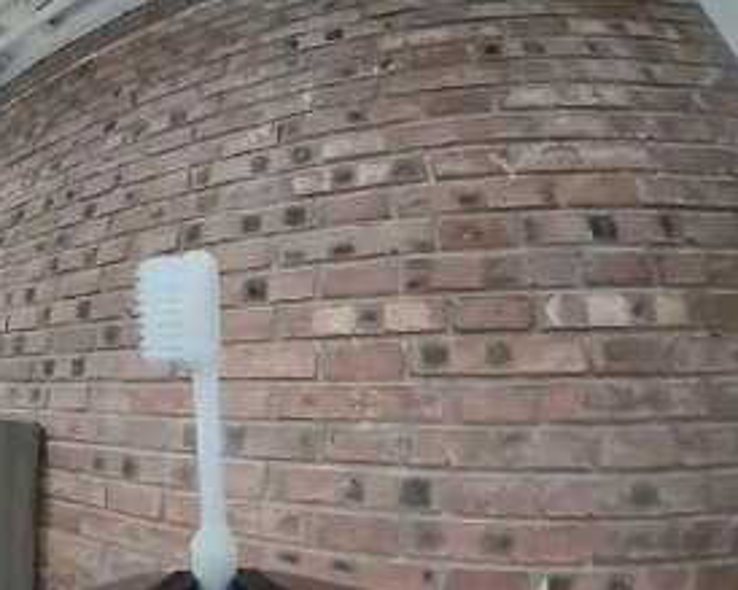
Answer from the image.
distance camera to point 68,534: 49.5 cm
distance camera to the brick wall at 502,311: 56.9 cm
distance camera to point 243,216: 66.5 cm
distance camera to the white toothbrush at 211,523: 8.9 cm
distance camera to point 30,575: 45.2 cm
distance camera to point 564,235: 59.6 cm
